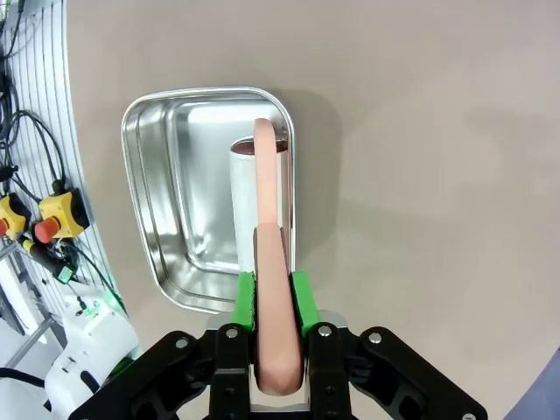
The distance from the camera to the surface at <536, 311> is 26.4 cm.
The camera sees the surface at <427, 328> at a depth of 30.1 cm.
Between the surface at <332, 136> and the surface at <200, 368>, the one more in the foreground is the surface at <200, 368>.
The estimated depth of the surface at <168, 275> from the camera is 28.0 cm.
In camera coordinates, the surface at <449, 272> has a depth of 26.8 cm.
